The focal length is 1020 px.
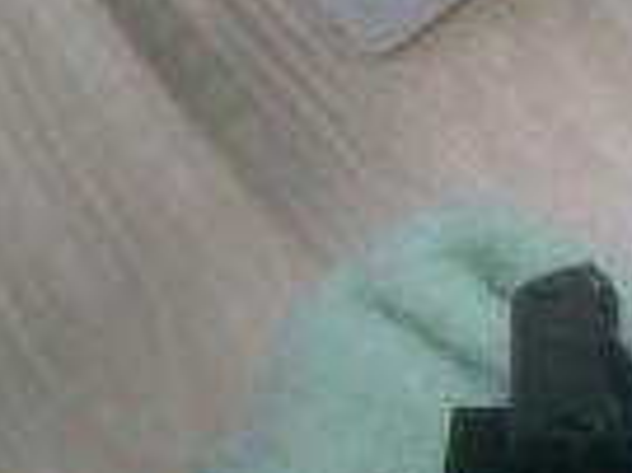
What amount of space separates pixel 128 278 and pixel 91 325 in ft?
0.041

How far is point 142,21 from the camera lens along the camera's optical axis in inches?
10.78

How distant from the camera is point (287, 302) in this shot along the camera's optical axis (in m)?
0.214

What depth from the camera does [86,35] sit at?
0.918 ft

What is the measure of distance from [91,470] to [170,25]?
113 mm

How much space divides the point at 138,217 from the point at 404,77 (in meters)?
0.068

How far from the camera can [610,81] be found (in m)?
0.206

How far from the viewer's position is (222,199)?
234 mm

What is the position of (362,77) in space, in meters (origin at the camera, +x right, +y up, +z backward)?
(0.012, 0.036, -0.235)

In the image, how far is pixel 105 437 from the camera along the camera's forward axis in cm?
21.6

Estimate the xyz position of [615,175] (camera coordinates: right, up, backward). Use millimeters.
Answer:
(59, 12, -196)

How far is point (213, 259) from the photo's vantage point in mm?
227

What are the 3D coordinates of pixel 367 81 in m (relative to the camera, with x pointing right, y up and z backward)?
(0.013, 0.035, -0.234)

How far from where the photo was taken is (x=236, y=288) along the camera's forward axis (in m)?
0.221

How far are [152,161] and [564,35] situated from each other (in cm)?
9.9

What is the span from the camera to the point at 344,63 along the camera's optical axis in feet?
0.784
